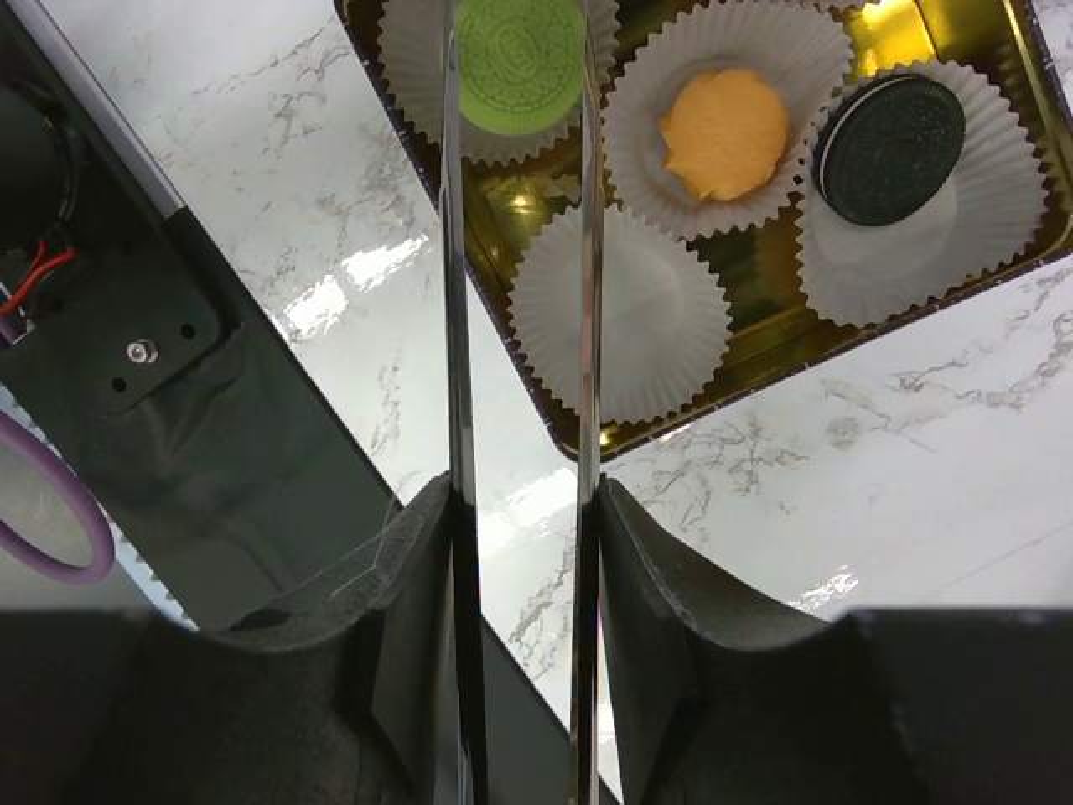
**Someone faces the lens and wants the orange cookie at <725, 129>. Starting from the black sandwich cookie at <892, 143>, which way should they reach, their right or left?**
right

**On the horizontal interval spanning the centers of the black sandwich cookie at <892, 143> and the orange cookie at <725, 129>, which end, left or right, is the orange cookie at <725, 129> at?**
left

